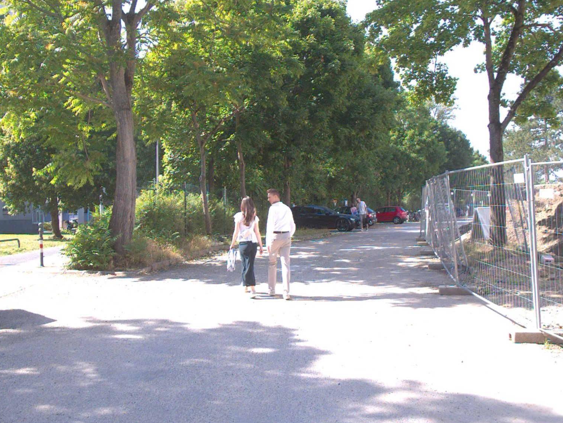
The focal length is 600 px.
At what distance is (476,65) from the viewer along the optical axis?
1894 centimetres

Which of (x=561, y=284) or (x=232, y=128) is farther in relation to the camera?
(x=232, y=128)

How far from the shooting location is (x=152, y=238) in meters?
16.4

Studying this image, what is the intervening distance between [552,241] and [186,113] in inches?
458

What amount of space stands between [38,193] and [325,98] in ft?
45.4

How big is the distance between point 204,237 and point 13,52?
1028 cm

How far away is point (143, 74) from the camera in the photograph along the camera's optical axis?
56.6 ft

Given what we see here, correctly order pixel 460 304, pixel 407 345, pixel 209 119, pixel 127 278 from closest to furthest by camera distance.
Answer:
pixel 407 345, pixel 460 304, pixel 127 278, pixel 209 119

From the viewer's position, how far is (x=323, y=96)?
25391 millimetres

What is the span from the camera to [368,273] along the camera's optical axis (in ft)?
43.6

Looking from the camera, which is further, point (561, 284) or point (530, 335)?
point (561, 284)

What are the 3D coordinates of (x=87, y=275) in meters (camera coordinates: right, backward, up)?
(-4.23, -13.00, -1.34)

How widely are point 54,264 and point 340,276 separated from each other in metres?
7.60

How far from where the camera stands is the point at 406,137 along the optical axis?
62.7 meters

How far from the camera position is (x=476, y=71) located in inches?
749

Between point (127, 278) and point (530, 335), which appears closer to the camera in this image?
point (530, 335)

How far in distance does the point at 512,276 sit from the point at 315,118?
1392cm

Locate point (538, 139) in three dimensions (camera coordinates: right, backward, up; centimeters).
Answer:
(2993, -7117, 799)

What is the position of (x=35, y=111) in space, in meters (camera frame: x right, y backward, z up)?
(-6.41, -15.38, 2.48)

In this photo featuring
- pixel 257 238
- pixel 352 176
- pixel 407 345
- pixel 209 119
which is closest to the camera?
pixel 407 345

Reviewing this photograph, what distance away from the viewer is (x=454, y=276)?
12.4m

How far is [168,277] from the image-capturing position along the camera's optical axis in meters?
13.0

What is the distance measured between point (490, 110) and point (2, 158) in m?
24.7
